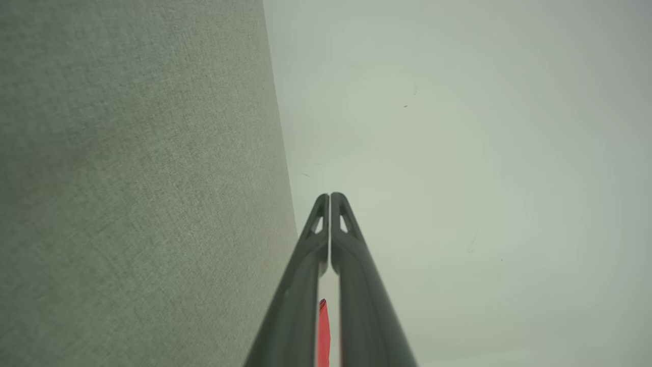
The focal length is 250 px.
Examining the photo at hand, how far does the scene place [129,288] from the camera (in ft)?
0.496

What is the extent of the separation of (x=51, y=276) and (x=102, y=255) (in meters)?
0.025

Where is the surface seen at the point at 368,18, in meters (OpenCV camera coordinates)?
(0.073, -0.306, 0.423)

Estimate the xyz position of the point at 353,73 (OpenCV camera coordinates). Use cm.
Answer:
(5.2, -22.9, 46.2)

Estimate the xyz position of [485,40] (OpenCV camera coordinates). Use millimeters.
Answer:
(278, -269, 416)

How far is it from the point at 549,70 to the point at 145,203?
628 millimetres

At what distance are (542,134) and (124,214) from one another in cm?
65.5

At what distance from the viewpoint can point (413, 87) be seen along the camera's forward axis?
0.465 meters

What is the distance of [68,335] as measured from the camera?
0.384 feet

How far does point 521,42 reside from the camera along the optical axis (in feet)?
1.347

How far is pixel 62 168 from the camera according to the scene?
119 millimetres

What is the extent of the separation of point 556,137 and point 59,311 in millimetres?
708

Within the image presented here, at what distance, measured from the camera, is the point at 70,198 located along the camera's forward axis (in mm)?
122

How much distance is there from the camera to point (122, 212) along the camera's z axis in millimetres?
151

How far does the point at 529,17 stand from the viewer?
39.4cm

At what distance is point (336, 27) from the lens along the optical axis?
43.3cm

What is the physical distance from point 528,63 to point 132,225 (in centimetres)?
60.9

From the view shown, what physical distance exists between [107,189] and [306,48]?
41.9cm
